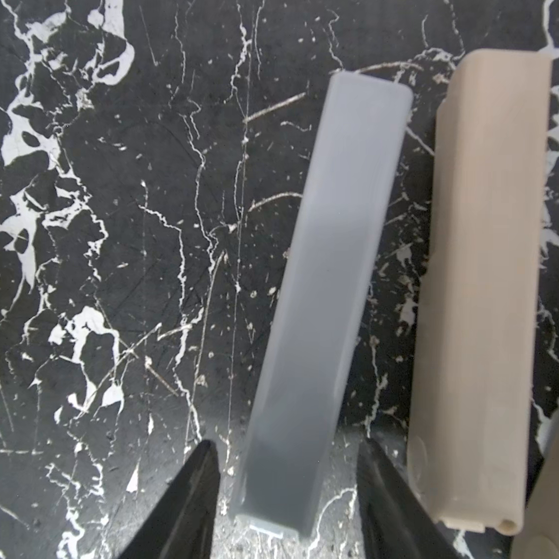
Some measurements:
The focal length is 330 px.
Input: If the photo were flipped upside down, which of the beige bar at <469, 421> or the grey bar at <314, 329> would end up nearer the bottom edge?
Output: The grey bar.
Input: Were this image turned on its side counterclockwise, would the grey bar at <314, 329> be shown above or below the beige bar at <469, 421>?
Output: Below.
Input: If a tool sits on the right side of the beige bar at <469, 421> in the camera's view and pushes it sideways, will the beige bar at <469, 421> move away from the gripper?
Output: No.
